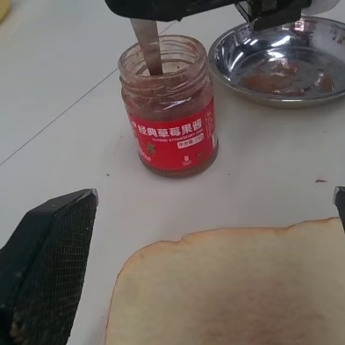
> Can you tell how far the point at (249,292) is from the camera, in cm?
It's about 16.4 centimeters away.
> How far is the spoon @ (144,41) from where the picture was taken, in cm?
About 20.1 centimeters from the camera.
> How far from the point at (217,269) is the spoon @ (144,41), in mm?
Straight line: 133 millimeters.
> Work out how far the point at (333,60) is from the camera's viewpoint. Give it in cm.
I'd say 30.2 centimeters.
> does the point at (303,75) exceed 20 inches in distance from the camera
nope
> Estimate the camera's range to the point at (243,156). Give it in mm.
Roughly 244 millimeters from the viewpoint.
